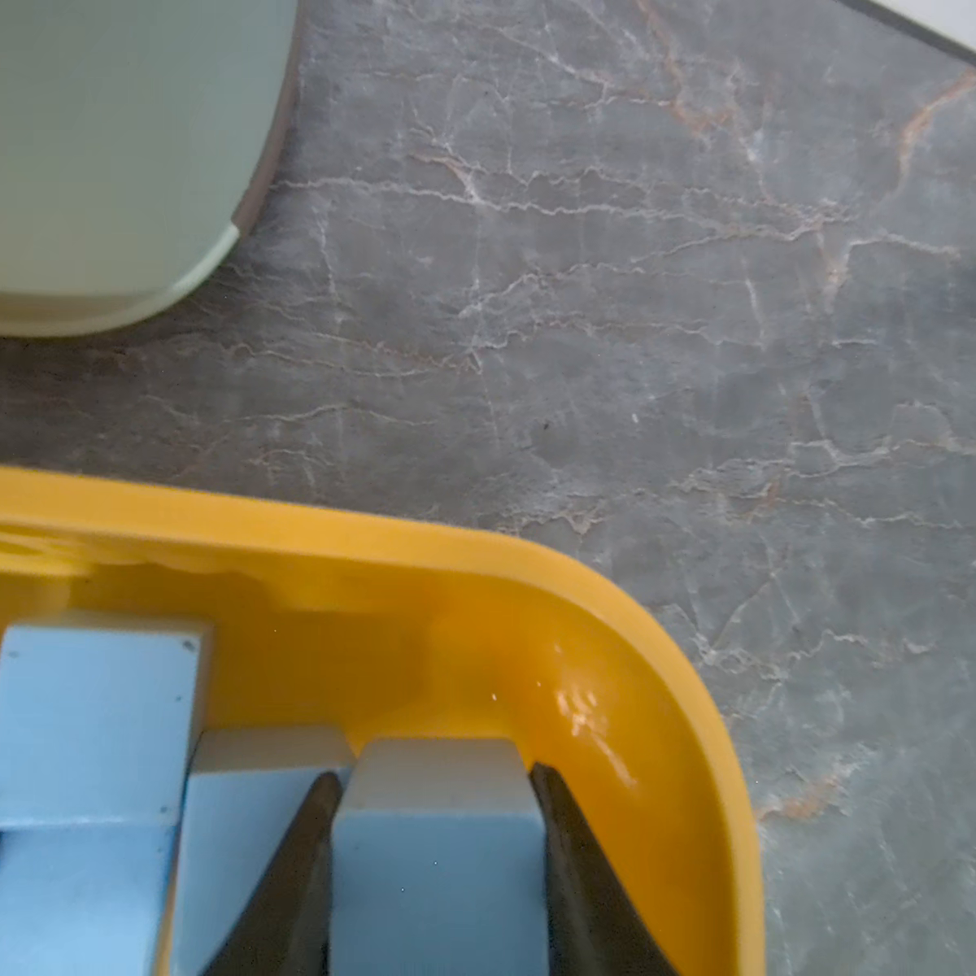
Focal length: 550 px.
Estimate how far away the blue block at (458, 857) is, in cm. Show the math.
Real span ≈ 2.9 cm
Edge pixels: (333, 857), (546, 857)
Apparent span = 546 − 333 = 213 px
Distance = focal length × real span ÷ apparent span = 550 × 2.9 ÷ 213 = 7.5 cm
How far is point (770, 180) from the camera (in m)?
0.191
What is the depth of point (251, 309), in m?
0.136
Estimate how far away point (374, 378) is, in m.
0.143
